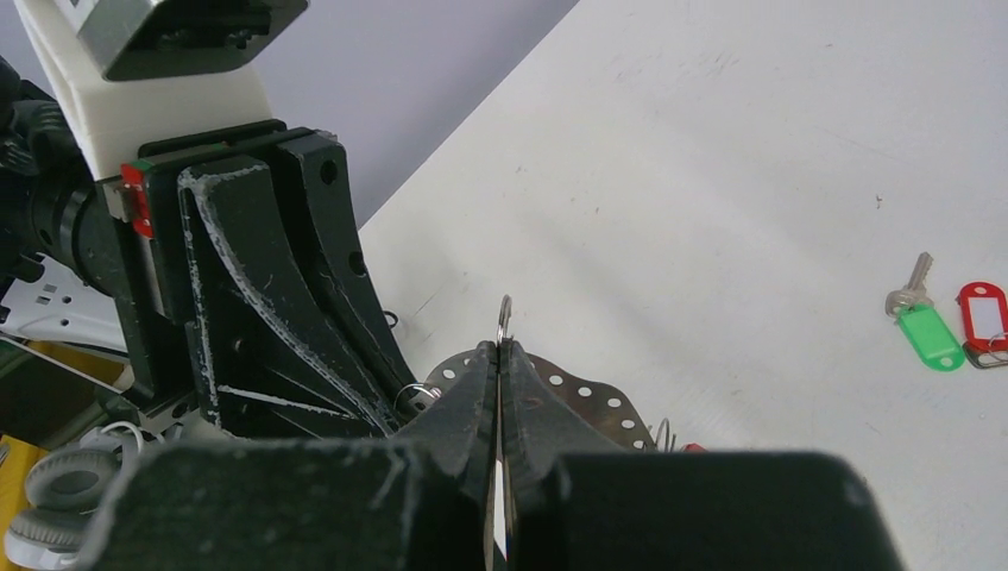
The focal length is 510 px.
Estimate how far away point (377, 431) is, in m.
0.174
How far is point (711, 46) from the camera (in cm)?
54.4
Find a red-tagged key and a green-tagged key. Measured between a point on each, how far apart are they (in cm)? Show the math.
Red-tagged key: at (981, 296), depth ≈ 32.9 cm
Green-tagged key: at (925, 330), depth ≈ 33.5 cm
Offset in the image plane ≈ 3.8 cm
Depth offset = 33.5 - 32.9 = 0.6 cm
Straight-line distance = sqrt(offset in the image plane^2 + depth offset^2) = sqrt(3.8^2 + 0.6^2) = 3.8 cm
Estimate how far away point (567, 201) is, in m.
0.557
